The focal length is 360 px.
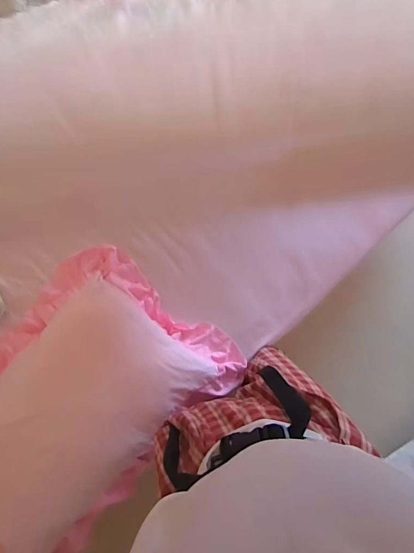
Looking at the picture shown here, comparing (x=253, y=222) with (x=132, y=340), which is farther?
(x=253, y=222)

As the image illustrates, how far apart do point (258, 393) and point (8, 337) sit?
0.644 meters

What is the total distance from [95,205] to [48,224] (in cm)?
13.9

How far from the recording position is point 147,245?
91.7 cm

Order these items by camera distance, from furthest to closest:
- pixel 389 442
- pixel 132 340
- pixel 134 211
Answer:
pixel 389 442 > pixel 134 211 > pixel 132 340

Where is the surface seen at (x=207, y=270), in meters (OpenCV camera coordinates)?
(-0.002, -0.016, 0.932)

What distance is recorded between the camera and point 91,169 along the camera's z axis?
0.869 meters

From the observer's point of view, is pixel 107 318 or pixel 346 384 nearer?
pixel 107 318

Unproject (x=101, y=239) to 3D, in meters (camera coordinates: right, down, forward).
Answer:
(-0.272, -0.095, 0.905)

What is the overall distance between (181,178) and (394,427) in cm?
114.8

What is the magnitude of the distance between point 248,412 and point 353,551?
0.995 feet

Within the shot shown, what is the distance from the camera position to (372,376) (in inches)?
53.16

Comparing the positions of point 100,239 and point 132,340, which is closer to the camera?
point 132,340

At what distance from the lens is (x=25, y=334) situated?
89.4cm

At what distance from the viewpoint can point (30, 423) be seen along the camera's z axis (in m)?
0.822

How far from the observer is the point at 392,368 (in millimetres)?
1392

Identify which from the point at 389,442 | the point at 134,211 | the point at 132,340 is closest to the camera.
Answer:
the point at 132,340

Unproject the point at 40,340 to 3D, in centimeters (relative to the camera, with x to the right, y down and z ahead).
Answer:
(-40.4, 15.4, 84.0)

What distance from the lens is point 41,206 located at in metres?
0.905

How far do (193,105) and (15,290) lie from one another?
25.33 inches

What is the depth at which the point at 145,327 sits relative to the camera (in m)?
0.830

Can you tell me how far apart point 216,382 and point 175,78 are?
0.707 m

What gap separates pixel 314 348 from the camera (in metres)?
1.415
